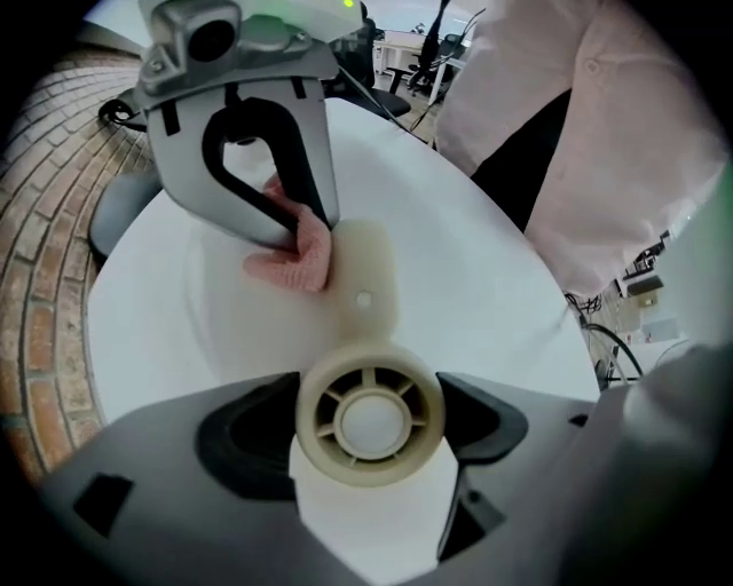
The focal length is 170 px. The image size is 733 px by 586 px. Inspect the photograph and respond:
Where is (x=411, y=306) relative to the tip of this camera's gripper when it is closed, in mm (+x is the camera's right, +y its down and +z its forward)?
(25, -42, 14)

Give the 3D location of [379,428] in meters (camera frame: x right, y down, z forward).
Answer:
(0.006, 0.062, 0.065)

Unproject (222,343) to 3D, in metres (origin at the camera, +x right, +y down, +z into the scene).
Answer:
(-0.110, 0.041, 0.106)

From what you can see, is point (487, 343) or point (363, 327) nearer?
point (363, 327)

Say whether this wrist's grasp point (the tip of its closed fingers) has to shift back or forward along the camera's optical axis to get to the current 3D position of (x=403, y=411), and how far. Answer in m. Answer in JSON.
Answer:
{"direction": "back", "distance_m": 0.043}

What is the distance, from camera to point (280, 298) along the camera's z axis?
0.387 feet

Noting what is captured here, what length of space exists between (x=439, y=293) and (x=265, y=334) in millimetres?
133

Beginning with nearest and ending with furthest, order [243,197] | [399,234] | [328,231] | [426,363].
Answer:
[243,197]
[328,231]
[426,363]
[399,234]

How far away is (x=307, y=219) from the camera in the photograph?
8.6 centimetres

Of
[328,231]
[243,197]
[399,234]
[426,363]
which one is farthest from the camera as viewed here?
[399,234]

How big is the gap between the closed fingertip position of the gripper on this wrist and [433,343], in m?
0.044

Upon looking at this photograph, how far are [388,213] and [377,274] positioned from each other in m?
0.078

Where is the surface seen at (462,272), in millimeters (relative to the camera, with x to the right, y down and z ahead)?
(80, -15, 133)

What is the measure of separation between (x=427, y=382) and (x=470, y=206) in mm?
173

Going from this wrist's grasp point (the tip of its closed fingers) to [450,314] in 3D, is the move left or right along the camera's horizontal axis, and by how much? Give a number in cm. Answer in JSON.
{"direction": "right", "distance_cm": 5.6}

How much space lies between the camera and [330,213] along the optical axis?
0.097 meters

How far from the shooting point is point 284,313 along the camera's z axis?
0.116m

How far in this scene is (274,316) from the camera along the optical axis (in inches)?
4.50

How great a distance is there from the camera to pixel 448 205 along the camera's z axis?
15.0 cm

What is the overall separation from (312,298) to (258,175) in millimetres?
155

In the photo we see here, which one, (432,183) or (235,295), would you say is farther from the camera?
(432,183)

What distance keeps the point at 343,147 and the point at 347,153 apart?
0.052 ft

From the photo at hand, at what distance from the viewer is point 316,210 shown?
0.301ft

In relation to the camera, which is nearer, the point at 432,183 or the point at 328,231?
the point at 328,231

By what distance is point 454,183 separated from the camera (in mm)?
159

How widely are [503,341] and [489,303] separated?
0.115ft

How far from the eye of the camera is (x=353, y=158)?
15.8 cm
